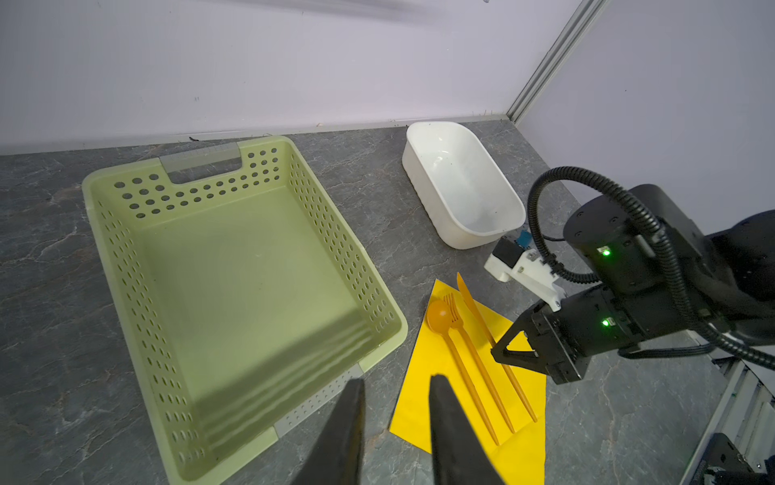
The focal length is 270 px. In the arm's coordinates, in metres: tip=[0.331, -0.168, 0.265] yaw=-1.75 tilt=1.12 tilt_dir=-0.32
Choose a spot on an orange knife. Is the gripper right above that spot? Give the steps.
Orange knife: pixel (471, 302)
Where the gripper would land: (321, 435)
Gap right in the picture ≈ 0.204 m
Gap up in the picture ≈ 0.161 m
Picture right, in the arm's axes = (cos(yaw), sin(yaw)) = (cos(-1.75), sin(-1.75)) = (-0.178, -0.984)
Picture up, in the arm's axes = (-sin(yaw), cos(yaw)) = (0.984, -0.178)
Move = gap right × picture right + gap up × picture up = 0.204 × (-0.178, -0.984) + 0.161 × (0.984, -0.178) = (0.122, -0.229) m
Goal = tip + move = (0.331, -0.168) + (0.122, -0.229) = (0.453, -0.397) m
Distance to move = √(0.122² + (-0.229)²) = 0.259 m
Lined up (within 0.02 m)? 0.259 ≥ 0.02, so no
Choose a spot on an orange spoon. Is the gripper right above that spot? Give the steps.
Orange spoon: pixel (438, 316)
Where the gripper would land: (321, 435)
Gap right in the picture ≈ 0.138 m
Gap up in the picture ≈ 0.128 m
Picture right, in the arm's axes = (cos(yaw), sin(yaw)) = (cos(-1.75), sin(-1.75)) = (-0.178, -0.984)
Picture up, in the arm's axes = (-sin(yaw), cos(yaw)) = (0.984, -0.178)
Move = gap right × picture right + gap up × picture up = 0.138 × (-0.178, -0.984) + 0.128 × (0.984, -0.178) = (0.101, -0.159) m
Goal = tip + move = (0.331, -0.168) + (0.101, -0.159) = (0.432, -0.327) m
Distance to move = √(0.101² + (-0.159)²) = 0.188 m
Lined up (within 0.02 m)? 0.188 ≥ 0.02, so no
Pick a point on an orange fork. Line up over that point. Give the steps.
Orange fork: pixel (482, 369)
Where the gripper would land: (321, 435)
Gap right in the picture ≈ 0.204 m
Gap up in the picture ≈ 0.070 m
Picture right, in the arm's axes = (cos(yaw), sin(yaw)) = (cos(-1.75), sin(-1.75)) = (-0.178, -0.984)
Picture up, in the arm's axes = (-sin(yaw), cos(yaw)) = (0.984, -0.178)
Move = gap right × picture right + gap up × picture up = 0.204 × (-0.178, -0.984) + 0.070 × (0.984, -0.178) = (0.033, -0.213) m
Goal = tip + move = (0.331, -0.168) + (0.033, -0.213) = (0.364, -0.381) m
Distance to move = √(0.033² + (-0.213)²) = 0.216 m
Already lined up (within 0.02 m)? 0.216 ≥ 0.02, so no
